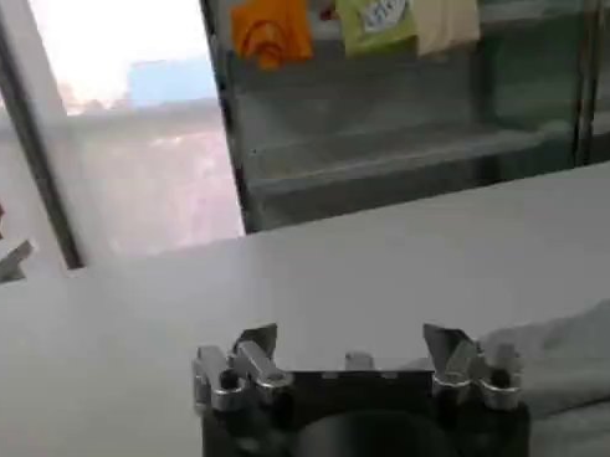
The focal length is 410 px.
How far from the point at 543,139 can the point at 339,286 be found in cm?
111.6

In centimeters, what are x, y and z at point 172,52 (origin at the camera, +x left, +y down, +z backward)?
(46.9, -62.2, -148.0)

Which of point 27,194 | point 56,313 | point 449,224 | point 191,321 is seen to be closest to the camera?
point 191,321

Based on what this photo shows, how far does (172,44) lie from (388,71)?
30.22 inches

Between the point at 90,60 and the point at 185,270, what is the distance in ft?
4.34

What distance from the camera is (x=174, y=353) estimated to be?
337 millimetres

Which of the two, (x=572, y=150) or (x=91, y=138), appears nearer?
(x=572, y=150)

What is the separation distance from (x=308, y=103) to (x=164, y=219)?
73.9 centimetres

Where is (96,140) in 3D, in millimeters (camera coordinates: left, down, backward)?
(771, -324, -1558)

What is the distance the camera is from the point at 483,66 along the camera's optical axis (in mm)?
1454

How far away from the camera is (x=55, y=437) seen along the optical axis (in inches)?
10.58

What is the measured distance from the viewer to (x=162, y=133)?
1.56 metres

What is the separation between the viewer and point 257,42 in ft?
3.20

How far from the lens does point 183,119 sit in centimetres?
155.6

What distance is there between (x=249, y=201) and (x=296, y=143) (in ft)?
1.74

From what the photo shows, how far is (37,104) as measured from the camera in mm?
1500

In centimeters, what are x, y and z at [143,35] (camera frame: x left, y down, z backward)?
(55.9, -67.1, -145.6)

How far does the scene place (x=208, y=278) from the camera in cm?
45.6

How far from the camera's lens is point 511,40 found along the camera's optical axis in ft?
4.28

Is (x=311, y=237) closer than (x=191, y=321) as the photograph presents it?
No

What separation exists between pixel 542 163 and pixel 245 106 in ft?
3.24

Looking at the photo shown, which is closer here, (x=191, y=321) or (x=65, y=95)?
(x=191, y=321)

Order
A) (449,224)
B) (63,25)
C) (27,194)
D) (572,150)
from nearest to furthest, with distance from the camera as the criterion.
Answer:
(449,224) → (572,150) → (63,25) → (27,194)
